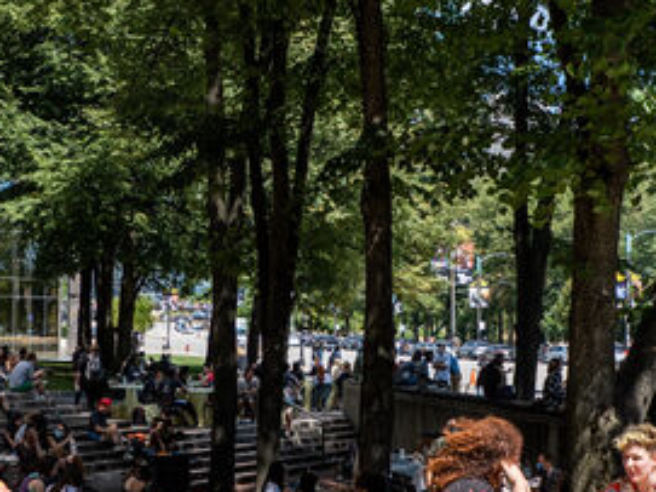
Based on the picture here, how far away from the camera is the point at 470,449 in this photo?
553 centimetres

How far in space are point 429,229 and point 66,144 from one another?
12.1 metres

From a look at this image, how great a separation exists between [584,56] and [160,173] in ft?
67.0

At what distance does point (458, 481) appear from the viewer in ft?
18.0

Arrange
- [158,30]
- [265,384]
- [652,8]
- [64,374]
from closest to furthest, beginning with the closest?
[652,8], [265,384], [158,30], [64,374]

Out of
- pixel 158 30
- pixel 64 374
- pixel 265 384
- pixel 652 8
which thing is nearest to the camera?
pixel 652 8

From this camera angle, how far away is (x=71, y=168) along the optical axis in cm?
2865

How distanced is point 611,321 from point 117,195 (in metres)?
21.5

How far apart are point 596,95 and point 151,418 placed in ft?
46.0

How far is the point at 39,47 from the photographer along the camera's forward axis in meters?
32.9

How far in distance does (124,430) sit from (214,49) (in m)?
7.36

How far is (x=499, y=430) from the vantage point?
18.4ft

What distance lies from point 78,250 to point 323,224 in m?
11.0

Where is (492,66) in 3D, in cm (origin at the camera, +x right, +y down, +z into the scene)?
(276, -300, 1942)

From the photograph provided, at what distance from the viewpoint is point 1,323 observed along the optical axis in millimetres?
52544

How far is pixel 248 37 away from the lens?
1466 cm

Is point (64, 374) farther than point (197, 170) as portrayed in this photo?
Yes

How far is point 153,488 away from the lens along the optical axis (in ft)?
46.8

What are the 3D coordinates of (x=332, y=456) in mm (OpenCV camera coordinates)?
(81, 3905, 21020)

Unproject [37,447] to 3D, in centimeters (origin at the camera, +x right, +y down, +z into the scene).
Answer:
(-373, 258, 1445)

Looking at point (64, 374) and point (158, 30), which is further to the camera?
point (64, 374)

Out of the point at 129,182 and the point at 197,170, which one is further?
the point at 129,182

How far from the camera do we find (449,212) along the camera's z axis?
55699 mm
